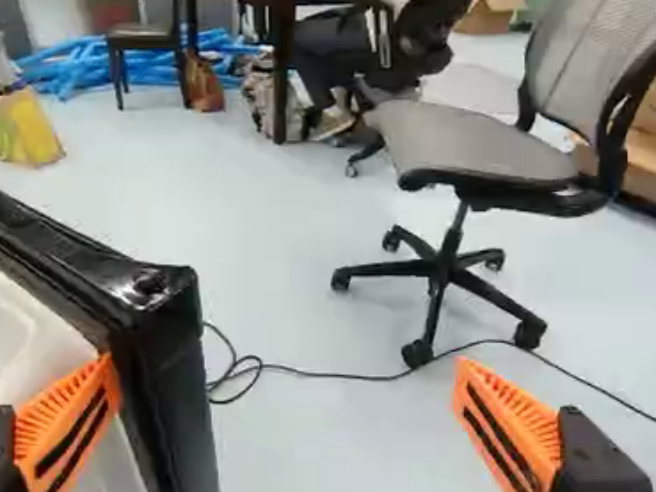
Question: What's the camera depth reading for the office chair at pixel column 482, row 164?
Answer: approximately 99.3 centimetres

Question: Not the pixel distance, the real one: how far is the office chair at pixel column 482, row 164 from point column 363, row 428?
Answer: approximately 67.5 centimetres

Question: Quick one: depth of point column 29, row 453?
Answer: approximately 11.0 centimetres

Question: Calculate the distance from point column 543, row 365 to point column 491, row 309.
Answer: approximately 23.9 centimetres

Question: Which is closest to the camera between point column 75, row 7 and point column 543, row 365?
Answer: point column 543, row 365

Question: Based on this photo, what's the distance between point column 75, row 7 and point column 29, row 453?
Answer: approximately 396.1 centimetres

Question: How far are point column 272, row 423 and point column 495, row 359 from each other?
Answer: approximately 68.1 centimetres

